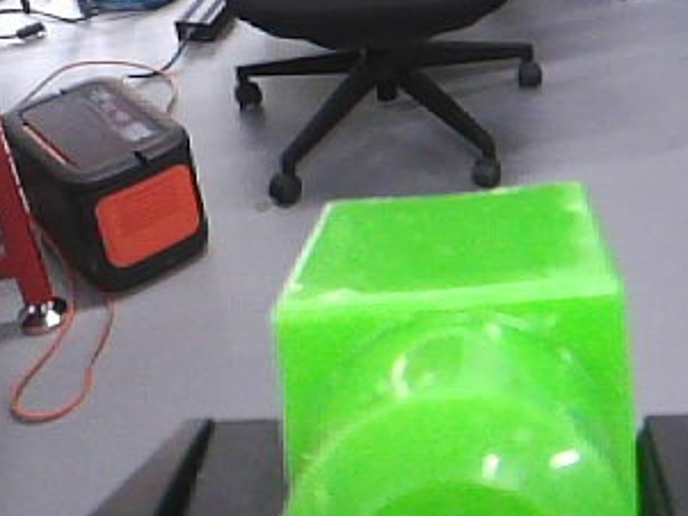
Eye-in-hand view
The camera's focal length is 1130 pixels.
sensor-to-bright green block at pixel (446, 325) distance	10cm
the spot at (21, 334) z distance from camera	195cm
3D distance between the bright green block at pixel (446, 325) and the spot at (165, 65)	262cm
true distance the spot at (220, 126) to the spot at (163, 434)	86cm
